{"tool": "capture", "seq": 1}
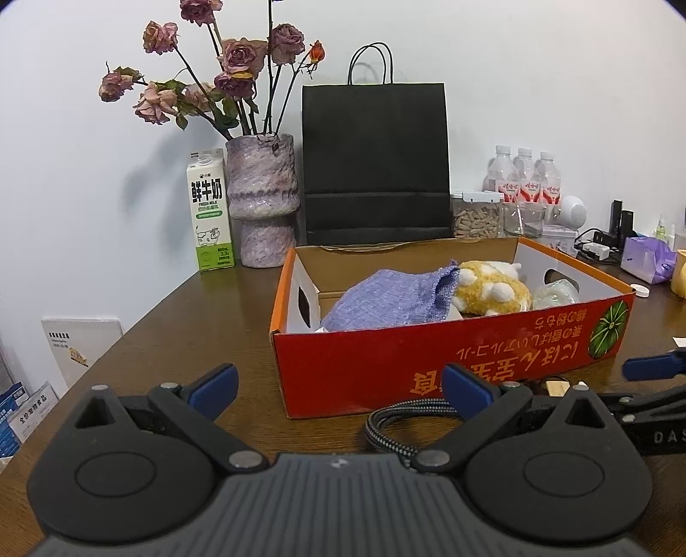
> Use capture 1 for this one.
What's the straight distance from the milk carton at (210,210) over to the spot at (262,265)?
14.8 cm.
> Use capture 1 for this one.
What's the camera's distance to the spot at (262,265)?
58.1 cm.
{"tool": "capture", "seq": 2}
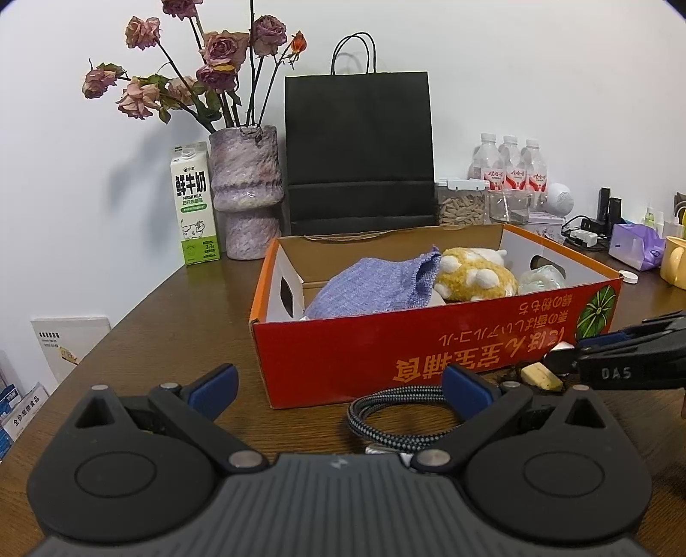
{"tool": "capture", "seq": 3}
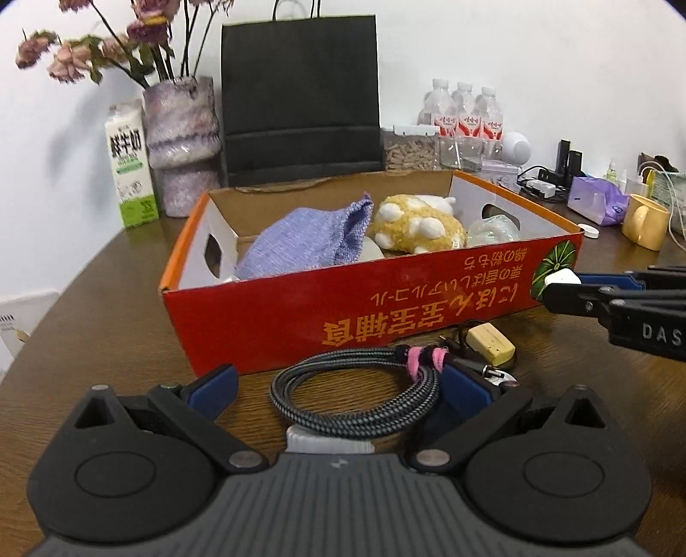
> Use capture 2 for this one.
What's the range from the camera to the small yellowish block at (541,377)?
20.1 cm.
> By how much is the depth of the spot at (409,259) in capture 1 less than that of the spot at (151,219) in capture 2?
22.9 cm.
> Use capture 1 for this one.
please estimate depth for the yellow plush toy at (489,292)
30.8 cm.
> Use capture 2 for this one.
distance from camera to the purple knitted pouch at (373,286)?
29.2 cm.
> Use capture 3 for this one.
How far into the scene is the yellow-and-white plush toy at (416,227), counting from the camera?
29.8 cm.
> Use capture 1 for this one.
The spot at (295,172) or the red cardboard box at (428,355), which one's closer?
The red cardboard box at (428,355).
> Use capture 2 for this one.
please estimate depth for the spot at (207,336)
32.1 cm.
